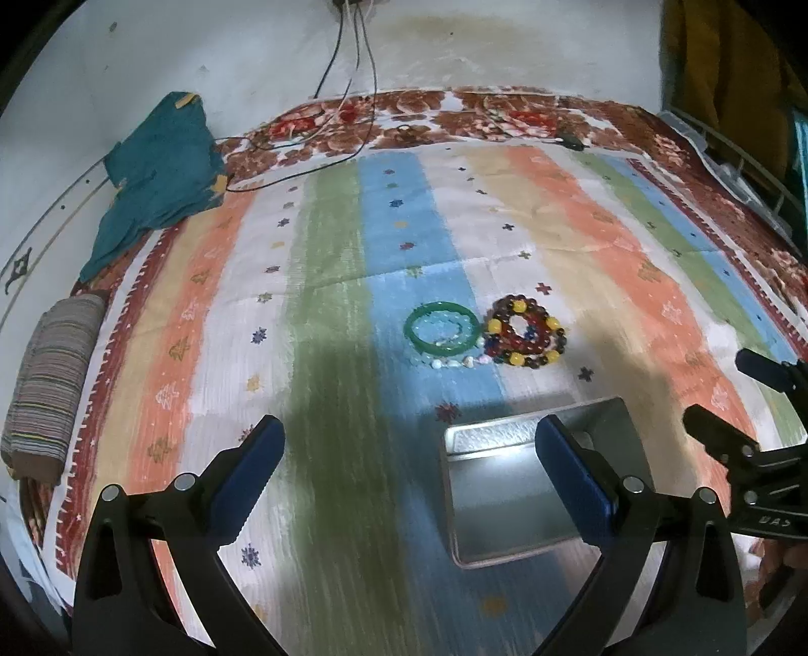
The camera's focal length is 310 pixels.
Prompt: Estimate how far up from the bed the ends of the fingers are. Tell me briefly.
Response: The tips are 124mm up.

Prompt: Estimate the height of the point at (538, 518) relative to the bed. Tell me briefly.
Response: Its height is 0mm.

